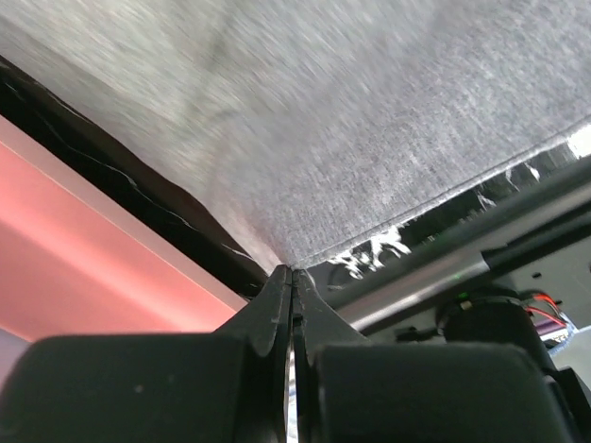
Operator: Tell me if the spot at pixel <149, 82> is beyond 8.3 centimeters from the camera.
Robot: Yes.
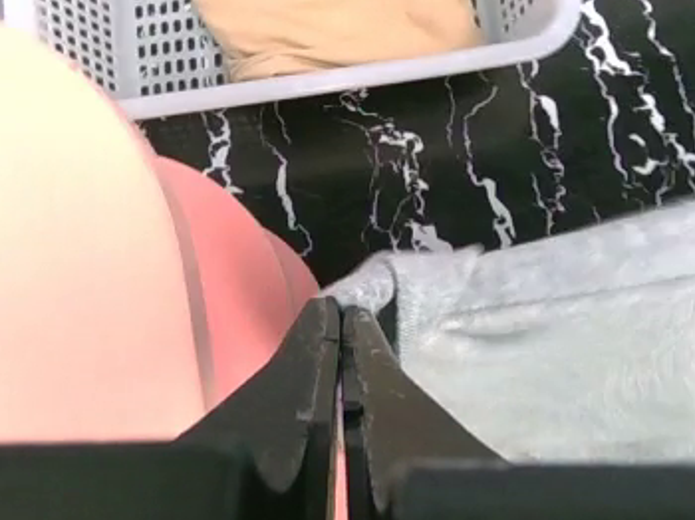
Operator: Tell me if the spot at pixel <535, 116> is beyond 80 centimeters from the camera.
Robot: No.
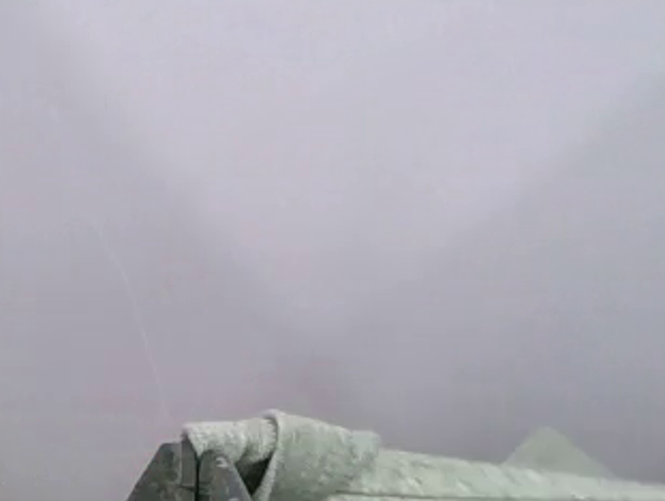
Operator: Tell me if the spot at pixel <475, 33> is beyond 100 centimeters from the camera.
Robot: No.
